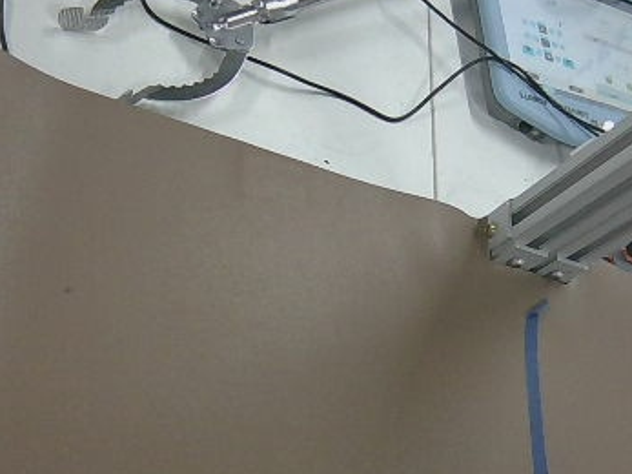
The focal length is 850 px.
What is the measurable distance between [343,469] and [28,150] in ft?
0.730

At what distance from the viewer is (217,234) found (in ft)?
1.475

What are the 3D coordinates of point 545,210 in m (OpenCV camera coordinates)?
(0.134, -0.015, 0.497)

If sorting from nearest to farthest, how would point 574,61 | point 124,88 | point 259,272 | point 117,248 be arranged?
point 117,248 → point 259,272 → point 124,88 → point 574,61

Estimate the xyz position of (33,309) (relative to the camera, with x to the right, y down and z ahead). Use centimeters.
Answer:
(-12.9, 3.3, 38.6)

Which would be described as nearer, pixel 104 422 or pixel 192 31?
pixel 104 422

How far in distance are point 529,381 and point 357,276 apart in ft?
0.413

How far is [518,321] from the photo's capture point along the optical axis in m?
0.523

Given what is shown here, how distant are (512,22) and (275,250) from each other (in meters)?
0.451

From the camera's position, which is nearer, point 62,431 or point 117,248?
point 62,431

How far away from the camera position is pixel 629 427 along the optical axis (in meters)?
0.530

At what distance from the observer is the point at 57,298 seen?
0.393 meters

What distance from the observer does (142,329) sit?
40.6cm

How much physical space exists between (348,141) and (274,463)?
0.330 metres

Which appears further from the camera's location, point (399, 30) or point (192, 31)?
point (399, 30)

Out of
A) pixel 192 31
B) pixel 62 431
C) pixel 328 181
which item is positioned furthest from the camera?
pixel 192 31

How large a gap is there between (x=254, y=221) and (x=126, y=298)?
0.088 metres

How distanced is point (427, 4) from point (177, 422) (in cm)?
50.3

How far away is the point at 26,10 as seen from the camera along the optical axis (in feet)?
1.930

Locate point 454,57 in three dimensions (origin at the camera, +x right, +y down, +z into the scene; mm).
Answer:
(127, -164, 784)

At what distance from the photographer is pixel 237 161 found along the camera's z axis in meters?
0.477

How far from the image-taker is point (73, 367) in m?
0.382

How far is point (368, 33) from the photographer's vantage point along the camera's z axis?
0.744 meters
